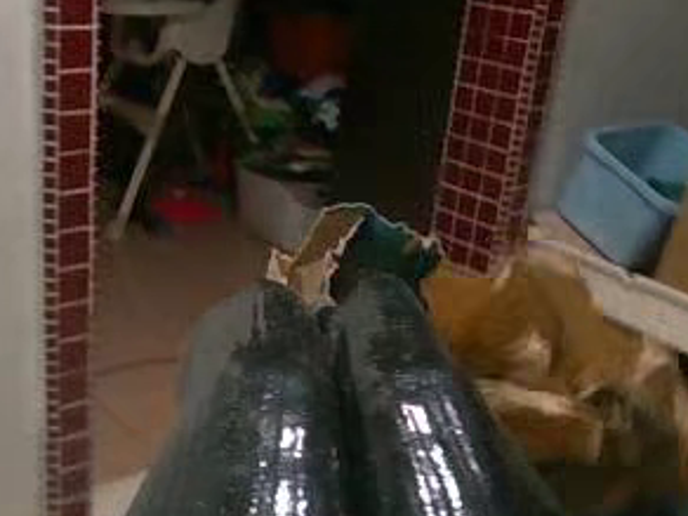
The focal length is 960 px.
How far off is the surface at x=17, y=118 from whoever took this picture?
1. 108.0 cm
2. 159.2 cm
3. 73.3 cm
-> 1. 108.0 cm
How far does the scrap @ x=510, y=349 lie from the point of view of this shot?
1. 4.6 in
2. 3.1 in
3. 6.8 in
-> 1. 4.6 in
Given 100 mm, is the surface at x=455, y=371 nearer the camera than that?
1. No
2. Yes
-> 2. Yes
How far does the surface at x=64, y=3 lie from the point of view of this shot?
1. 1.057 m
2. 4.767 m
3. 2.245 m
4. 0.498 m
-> 1. 1.057 m
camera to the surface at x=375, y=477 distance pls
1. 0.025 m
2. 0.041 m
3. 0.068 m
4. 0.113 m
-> 3. 0.068 m
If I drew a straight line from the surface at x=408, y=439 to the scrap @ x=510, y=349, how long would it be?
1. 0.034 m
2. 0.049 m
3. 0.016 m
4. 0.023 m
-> 2. 0.049 m
